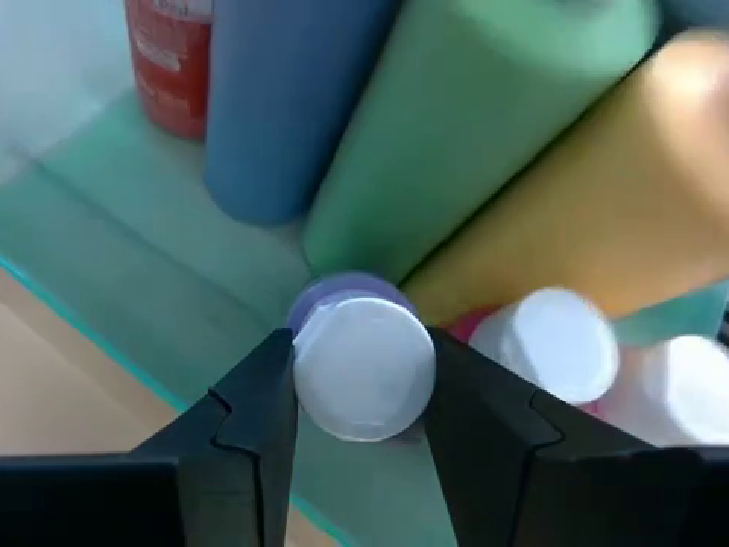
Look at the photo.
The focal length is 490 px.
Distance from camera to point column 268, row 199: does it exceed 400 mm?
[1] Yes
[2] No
2
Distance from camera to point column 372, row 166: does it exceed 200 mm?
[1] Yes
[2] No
2
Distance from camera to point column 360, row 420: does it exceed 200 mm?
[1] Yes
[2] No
2
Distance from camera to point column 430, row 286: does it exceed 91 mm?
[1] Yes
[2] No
1
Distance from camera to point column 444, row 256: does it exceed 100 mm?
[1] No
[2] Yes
2
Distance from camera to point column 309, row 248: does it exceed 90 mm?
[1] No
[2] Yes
2
